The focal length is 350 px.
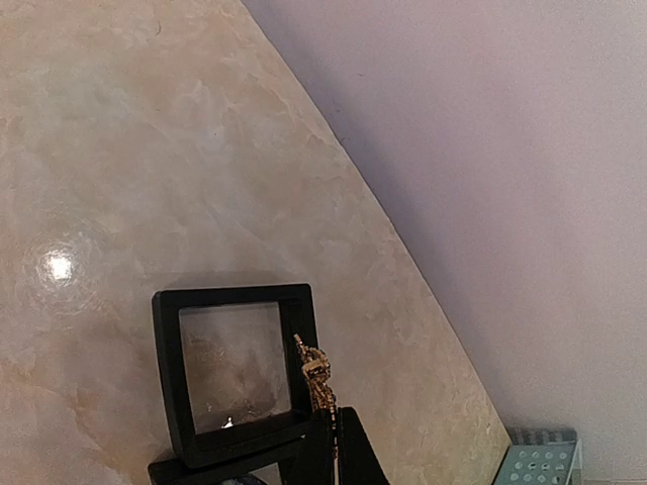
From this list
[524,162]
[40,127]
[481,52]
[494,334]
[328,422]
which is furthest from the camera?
[494,334]

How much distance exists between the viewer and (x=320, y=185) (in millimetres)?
202

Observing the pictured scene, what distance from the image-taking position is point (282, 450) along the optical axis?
127 mm

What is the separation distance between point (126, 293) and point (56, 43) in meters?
0.13

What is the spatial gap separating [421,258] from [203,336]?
0.583ft

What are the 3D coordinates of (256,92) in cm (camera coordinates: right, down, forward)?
(-4.1, -8.8, 18.5)

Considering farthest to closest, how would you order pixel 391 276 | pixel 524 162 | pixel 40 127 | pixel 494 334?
pixel 494 334
pixel 391 276
pixel 524 162
pixel 40 127

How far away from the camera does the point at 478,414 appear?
0.27 m

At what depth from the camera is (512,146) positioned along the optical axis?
0.572 feet

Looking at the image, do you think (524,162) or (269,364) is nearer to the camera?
(269,364)

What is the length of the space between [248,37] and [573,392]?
392 mm

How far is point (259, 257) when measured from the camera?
16.5cm

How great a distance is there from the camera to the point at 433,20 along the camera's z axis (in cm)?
15.7

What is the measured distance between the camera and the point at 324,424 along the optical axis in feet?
0.27

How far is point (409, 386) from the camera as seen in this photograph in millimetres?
216

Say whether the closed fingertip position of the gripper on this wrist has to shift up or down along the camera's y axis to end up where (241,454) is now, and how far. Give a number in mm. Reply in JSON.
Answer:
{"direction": "down", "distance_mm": 31}

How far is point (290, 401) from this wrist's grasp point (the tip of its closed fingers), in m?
0.07

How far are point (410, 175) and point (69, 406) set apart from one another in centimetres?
22.9

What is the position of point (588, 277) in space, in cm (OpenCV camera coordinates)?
(17.7, 2.3, 18.5)

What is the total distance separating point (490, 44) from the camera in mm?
148

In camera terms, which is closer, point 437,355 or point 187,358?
point 187,358

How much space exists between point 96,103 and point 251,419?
0.16 metres

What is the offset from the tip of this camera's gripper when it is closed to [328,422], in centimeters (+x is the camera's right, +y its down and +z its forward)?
(-0.1, -0.5, -1.0)

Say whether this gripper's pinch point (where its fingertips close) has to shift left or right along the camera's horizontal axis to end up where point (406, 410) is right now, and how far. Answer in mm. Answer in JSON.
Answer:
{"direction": "right", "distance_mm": 54}

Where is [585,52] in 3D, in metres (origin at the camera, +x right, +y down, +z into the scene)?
(0.131, -0.096, 0.120)

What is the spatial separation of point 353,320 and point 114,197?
0.464ft

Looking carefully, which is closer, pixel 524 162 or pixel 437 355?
pixel 524 162
